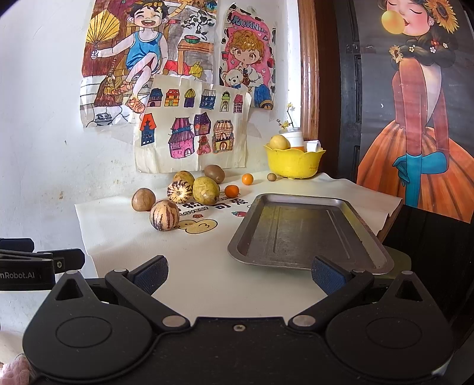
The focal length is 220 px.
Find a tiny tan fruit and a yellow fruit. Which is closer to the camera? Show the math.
Tiny tan fruit: at (180, 191), depth: about 44.0 cm
Yellow fruit: at (278, 142), depth: about 65.1 cm
Depths: 44.0 < 65.1
Closer to the camera: tiny tan fruit
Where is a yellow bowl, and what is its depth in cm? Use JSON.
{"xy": [293, 163], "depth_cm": 66.4}
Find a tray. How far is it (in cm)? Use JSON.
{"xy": [283, 230], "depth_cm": 34.8}
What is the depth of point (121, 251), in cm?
26.7
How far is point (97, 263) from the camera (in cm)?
22.4
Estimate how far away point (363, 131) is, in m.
0.81
